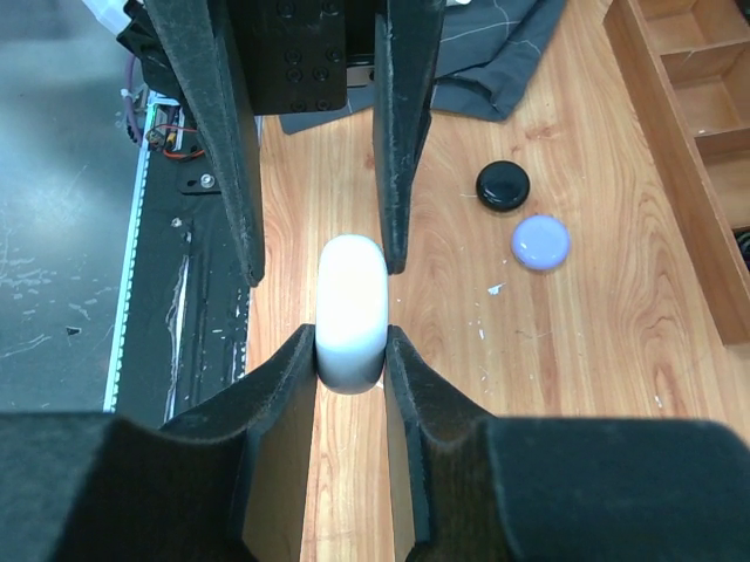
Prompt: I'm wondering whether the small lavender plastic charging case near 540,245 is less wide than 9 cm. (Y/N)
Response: Y

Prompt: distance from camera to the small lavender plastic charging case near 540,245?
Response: Maybe 39.8 cm.

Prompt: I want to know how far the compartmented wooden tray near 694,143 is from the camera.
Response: I'd say 37.9 cm.

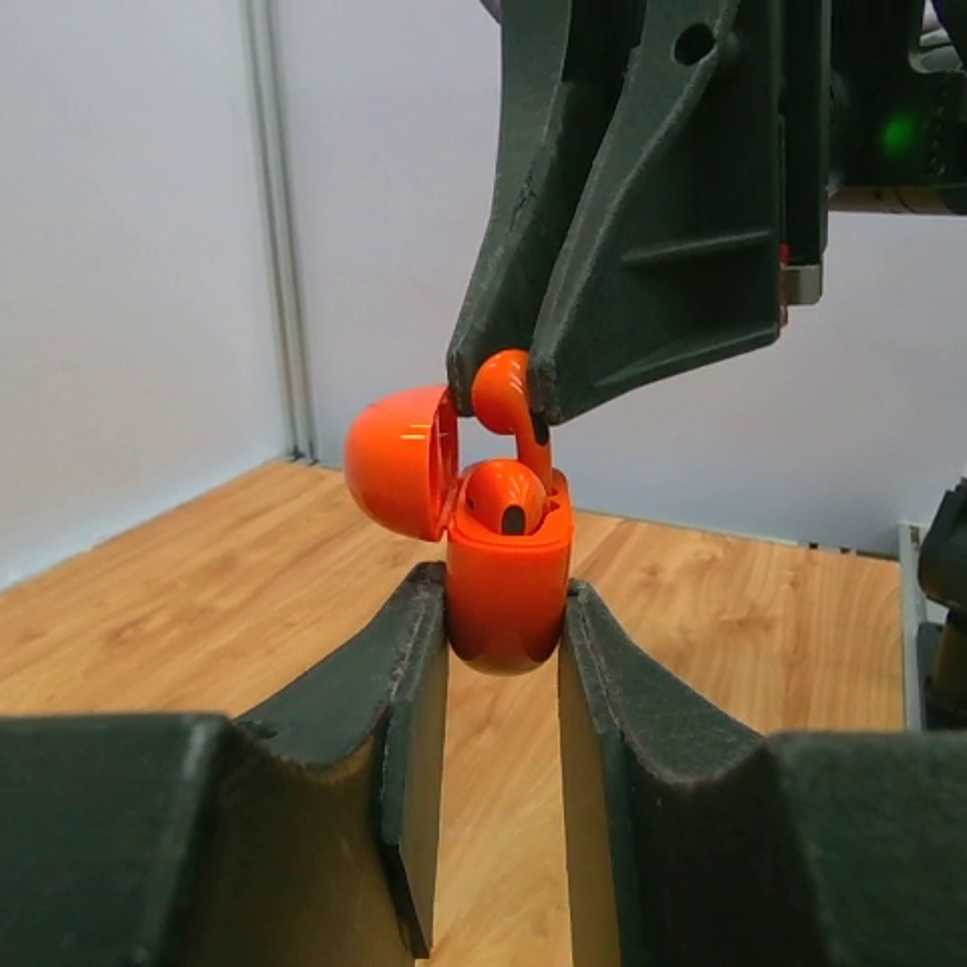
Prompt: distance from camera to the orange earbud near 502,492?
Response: Maybe 12.2 cm.

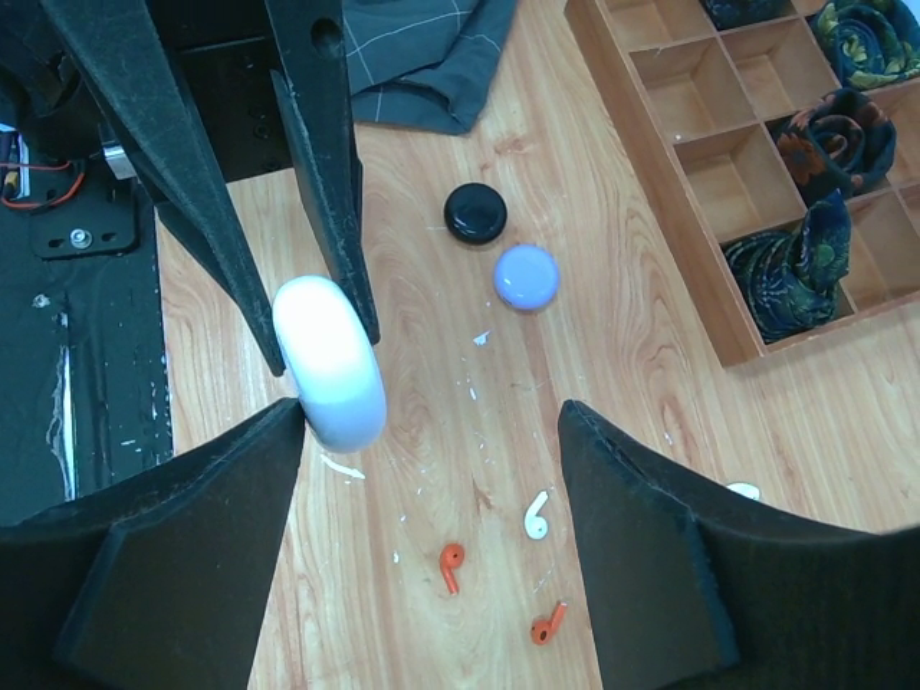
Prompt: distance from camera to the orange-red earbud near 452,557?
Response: Maybe 37.5 cm.

